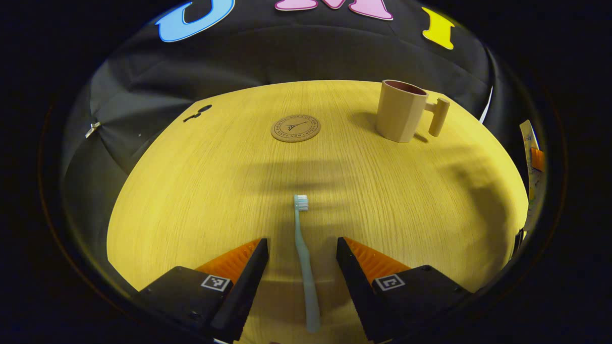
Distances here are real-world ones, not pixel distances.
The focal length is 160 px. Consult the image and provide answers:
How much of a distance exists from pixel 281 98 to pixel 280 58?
0.182 meters

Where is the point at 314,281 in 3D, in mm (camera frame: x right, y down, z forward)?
(9, 116, 118)

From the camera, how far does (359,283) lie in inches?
2.97

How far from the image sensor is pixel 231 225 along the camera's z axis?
0.166m

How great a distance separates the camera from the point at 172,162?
257 millimetres

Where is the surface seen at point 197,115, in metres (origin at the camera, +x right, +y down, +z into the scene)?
(-0.346, -0.205, 0.401)

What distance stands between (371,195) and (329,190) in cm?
5.1

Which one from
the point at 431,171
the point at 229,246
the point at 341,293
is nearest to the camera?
the point at 341,293

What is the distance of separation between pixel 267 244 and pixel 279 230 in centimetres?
2.1

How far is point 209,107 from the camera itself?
16.94 inches

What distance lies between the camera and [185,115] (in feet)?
1.396

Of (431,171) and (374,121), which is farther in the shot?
(374,121)

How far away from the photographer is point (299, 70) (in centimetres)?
44.1

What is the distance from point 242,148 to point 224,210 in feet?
0.428

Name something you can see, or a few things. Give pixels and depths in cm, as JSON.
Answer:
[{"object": "coaster", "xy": [296, 128], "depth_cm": 28.7}, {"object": "flat-lying brush", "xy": [304, 261], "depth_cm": 13.2}, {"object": "desk", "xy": [207, 189], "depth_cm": 20.4}, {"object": "cup", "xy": [401, 111], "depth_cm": 19.1}]

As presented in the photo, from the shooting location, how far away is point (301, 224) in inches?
6.43

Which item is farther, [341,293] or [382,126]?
[382,126]

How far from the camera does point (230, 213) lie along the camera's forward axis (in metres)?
0.177
